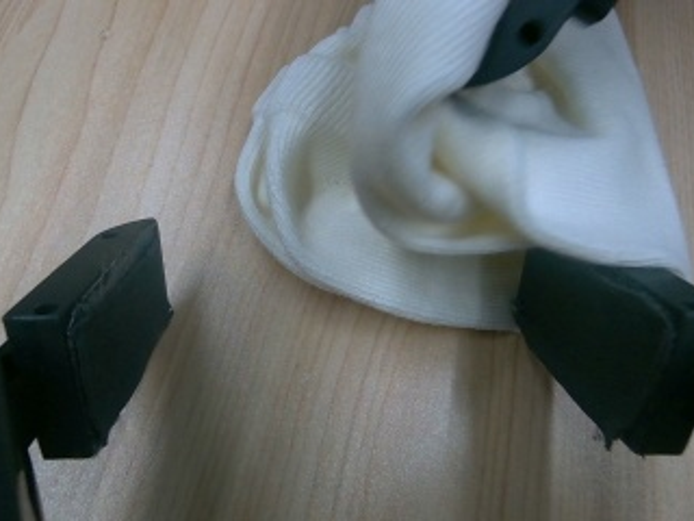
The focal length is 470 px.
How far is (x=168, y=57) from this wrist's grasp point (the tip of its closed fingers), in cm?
8.2

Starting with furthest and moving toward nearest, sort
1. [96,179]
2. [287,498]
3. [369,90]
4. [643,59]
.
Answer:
[643,59], [96,179], [287,498], [369,90]

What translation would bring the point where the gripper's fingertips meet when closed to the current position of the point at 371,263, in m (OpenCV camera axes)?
(0.004, -0.001, -0.018)

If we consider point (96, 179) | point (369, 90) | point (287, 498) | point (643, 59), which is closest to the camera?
point (369, 90)

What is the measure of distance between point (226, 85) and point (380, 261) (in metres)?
0.071

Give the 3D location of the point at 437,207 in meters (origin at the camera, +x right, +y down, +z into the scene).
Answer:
(0.014, -0.008, 0.074)

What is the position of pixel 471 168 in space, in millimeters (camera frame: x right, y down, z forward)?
(18, -13, 70)

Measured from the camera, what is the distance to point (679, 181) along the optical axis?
12.6cm

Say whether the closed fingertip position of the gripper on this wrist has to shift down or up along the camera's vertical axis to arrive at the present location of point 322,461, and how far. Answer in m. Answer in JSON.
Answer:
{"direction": "down", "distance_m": 0.036}

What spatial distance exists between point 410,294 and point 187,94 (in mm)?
82

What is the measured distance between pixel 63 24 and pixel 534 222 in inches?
5.65

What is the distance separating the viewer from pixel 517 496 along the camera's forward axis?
9.1 cm

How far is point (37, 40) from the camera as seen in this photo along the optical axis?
0.425 feet

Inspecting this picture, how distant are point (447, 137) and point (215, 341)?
0.203 feet

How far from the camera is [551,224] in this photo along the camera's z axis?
69mm

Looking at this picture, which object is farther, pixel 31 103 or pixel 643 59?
pixel 643 59

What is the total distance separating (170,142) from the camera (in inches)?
4.66

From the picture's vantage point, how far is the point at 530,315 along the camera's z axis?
0.090m

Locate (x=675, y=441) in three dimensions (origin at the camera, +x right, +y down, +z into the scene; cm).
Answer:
(4.4, 2.5, 6.7)

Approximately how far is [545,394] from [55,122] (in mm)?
135

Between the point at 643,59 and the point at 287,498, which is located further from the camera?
the point at 643,59

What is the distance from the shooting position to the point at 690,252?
0.385ft

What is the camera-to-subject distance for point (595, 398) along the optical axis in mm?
75

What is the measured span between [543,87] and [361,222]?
0.039 metres

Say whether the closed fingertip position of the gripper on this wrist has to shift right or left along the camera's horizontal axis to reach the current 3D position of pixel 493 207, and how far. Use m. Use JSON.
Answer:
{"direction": "right", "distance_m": 0.020}

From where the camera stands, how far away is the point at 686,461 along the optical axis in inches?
3.81
